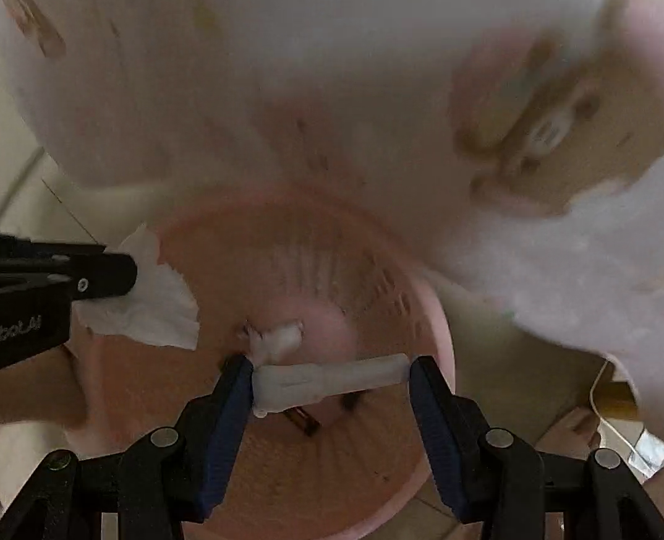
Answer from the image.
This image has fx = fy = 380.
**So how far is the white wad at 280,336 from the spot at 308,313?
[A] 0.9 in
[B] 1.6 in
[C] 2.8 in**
[B] 1.6 in

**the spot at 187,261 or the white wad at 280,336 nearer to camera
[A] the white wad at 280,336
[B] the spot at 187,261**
[B] the spot at 187,261

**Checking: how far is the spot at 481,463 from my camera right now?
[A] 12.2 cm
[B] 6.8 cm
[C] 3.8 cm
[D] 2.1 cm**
[B] 6.8 cm

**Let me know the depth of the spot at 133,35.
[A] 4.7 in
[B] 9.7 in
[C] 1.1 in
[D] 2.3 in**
[A] 4.7 in

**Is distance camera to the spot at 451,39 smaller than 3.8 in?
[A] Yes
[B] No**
[A] Yes

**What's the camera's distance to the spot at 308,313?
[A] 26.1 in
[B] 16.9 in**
[B] 16.9 in

